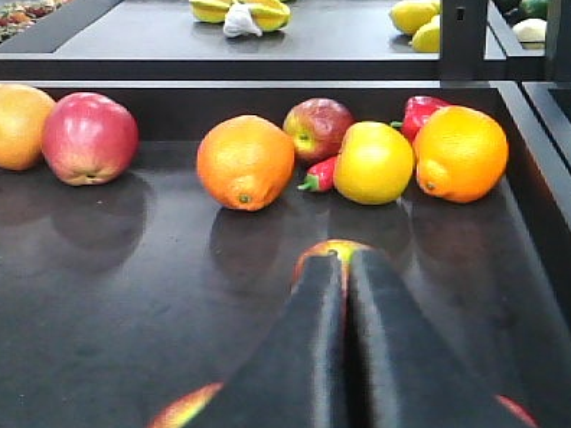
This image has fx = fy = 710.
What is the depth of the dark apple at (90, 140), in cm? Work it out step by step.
Physical size ≈ 9.4 cm
Opposite edges: (90, 92), (90, 183)
Apparent size = 183 − 92 = 91 px
Depth = focal length × physical size / apparent size = 710 × 9.4 / 91 = 73.3 cm
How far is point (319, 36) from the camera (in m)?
1.26
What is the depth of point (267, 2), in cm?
128.7
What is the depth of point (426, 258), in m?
0.62
